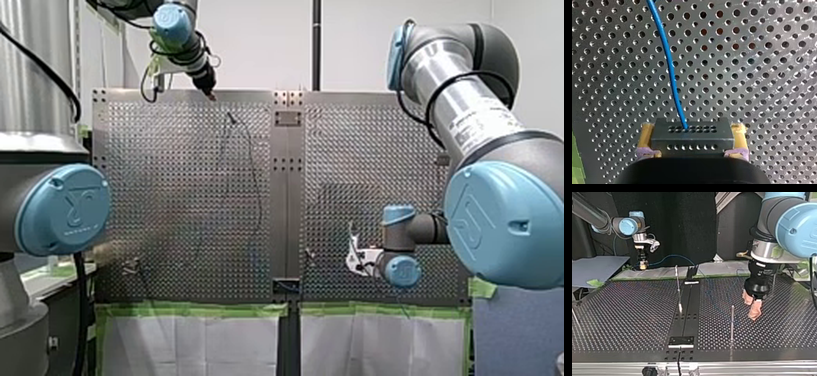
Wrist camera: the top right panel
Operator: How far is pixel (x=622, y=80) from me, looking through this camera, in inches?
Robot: 12.9 inches.
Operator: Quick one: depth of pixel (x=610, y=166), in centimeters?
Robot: 40.0 centimeters.
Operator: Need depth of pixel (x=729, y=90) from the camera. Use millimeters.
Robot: 319 millimeters.
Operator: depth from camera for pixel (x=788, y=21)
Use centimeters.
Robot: 27.4 centimeters.
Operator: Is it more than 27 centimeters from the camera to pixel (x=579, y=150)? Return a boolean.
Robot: True
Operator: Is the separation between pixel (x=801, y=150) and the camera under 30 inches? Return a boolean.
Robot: True
